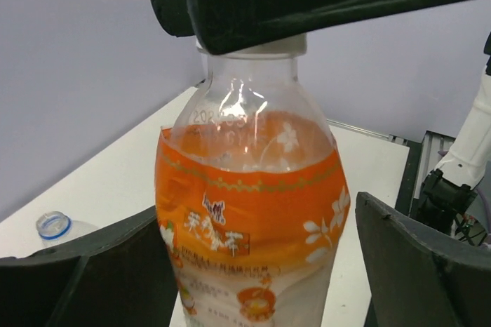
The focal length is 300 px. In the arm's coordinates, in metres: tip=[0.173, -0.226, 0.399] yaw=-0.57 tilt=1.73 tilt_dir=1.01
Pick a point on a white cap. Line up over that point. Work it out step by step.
White cap: pixel (292, 44)
Where the gripper would land: below the picture
Gap right in the picture ≈ 0.004 m
Gap up in the picture ≈ -0.026 m (as if seen from straight overhead; perspective puts the point's pixel above the landing spot)
Picture right, in the arm's axes = (cos(yaw), sin(yaw)) = (cos(-0.57), sin(-0.57)) = (0.842, -0.540)
Picture up, in the arm's axes = (-sin(yaw), cos(yaw)) = (0.540, 0.842)
Move = gap right * picture right + gap up * picture up = 0.004 * (0.842, -0.540) + (-0.026) * (0.540, 0.842) = (-0.011, -0.024) m
Target = tip + move = (0.173, -0.226) + (-0.011, -0.024) = (0.162, -0.250) m
Distance to move = sqrt((-0.011)^2 + (-0.024)^2) = 0.026 m
Lined up already (within 0.02 m)? 0.026 >= 0.02, so no
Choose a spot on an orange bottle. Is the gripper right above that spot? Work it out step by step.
Orange bottle: pixel (253, 195)
Where the gripper would land: below the picture
Gap right in the picture ≈ -0.005 m
Gap up in the picture ≈ -0.052 m (as if seen from straight overhead; perspective puts the point's pixel above the landing spot)
Picture right, in the arm's axes = (cos(yaw), sin(yaw)) = (cos(-0.57), sin(-0.57)) = (0.842, -0.540)
Picture up, in the arm's axes = (-sin(yaw), cos(yaw)) = (0.540, 0.842)
Move = gap right * picture right + gap up * picture up = -0.005 * (0.842, -0.540) + (-0.052) * (0.540, 0.842) = (-0.032, -0.041) m
Target = tip + move = (0.173, -0.226) + (-0.032, -0.041) = (0.141, -0.267) m
Distance to move = sqrt((-0.032)^2 + (-0.041)^2) = 0.052 m
Lined up (within 0.02 m)? 0.052 >= 0.02, so no
